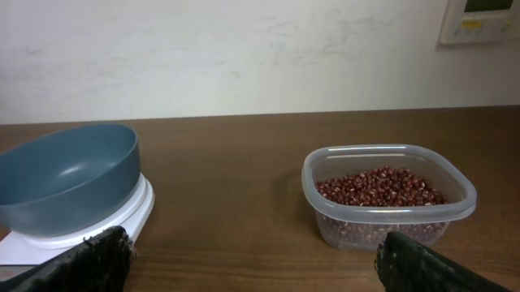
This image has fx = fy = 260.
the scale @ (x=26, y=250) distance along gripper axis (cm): 13.8
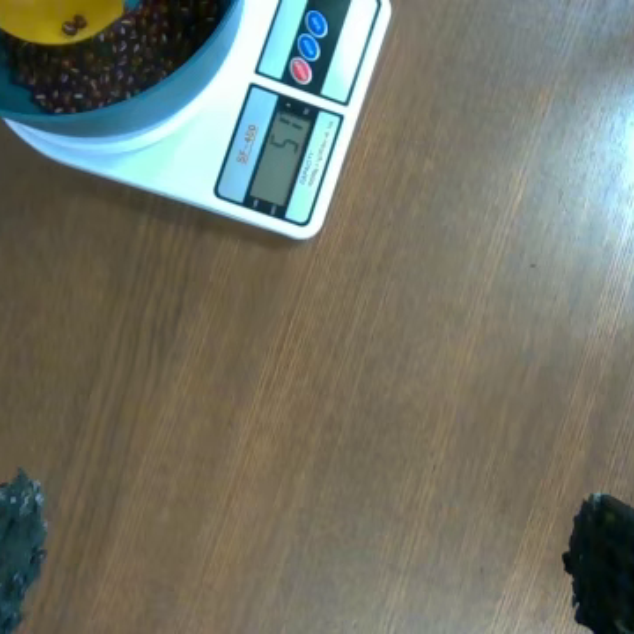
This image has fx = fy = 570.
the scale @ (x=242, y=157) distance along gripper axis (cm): 25.6
